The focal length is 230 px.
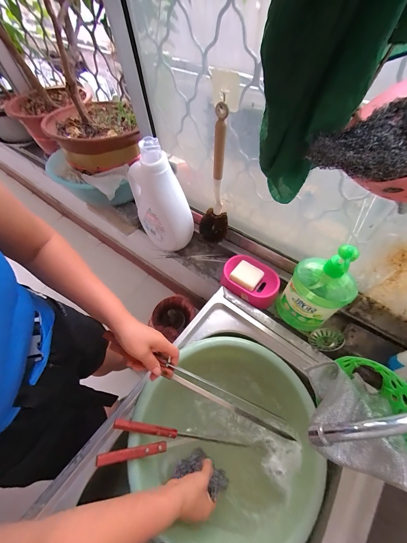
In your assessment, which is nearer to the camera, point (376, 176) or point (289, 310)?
point (376, 176)

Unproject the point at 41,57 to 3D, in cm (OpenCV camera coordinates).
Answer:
(-62.9, -83.1, 87.3)

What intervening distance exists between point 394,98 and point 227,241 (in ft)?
1.522

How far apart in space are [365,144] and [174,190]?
415mm

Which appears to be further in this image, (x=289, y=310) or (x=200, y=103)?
(x=200, y=103)

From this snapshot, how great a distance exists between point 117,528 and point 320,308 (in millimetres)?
477

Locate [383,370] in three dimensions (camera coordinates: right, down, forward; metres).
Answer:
(0.292, 0.159, 0.365)

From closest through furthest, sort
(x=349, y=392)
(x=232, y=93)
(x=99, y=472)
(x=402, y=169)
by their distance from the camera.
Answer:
(x=402, y=169) → (x=349, y=392) → (x=232, y=93) → (x=99, y=472)

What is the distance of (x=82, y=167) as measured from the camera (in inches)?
26.93

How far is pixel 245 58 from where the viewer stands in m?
0.508

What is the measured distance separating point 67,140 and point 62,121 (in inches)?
4.14

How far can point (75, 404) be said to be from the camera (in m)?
0.448

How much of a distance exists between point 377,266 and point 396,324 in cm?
16.7

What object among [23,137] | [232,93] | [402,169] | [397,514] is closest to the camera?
[402,169]

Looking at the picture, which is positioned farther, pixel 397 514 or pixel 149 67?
pixel 149 67

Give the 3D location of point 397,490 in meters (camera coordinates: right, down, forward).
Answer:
(0.472, 0.532, 0.548)

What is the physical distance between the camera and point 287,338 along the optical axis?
21.46 inches

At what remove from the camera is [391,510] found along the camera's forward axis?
0.535 m

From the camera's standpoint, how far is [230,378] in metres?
0.576

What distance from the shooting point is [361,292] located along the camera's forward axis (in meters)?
0.512

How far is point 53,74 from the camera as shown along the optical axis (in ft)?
2.969

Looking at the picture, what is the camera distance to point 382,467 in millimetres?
280

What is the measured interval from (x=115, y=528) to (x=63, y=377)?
23.2 centimetres
